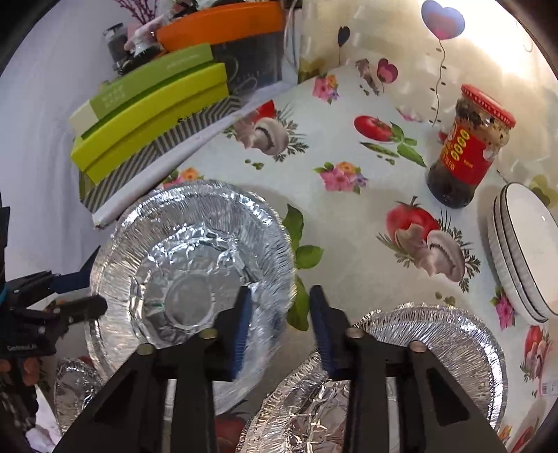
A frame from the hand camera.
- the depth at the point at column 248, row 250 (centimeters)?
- Looks like 16.9 cm.
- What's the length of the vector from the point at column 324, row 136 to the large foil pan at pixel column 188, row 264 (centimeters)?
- 23.1 cm or so.
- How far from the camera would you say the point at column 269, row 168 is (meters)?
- That's 0.237 m.
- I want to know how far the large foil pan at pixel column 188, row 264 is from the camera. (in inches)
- I'd estimate 7.1 in.
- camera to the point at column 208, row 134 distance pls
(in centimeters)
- Looks like 31.4 cm.
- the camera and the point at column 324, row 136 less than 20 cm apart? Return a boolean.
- false
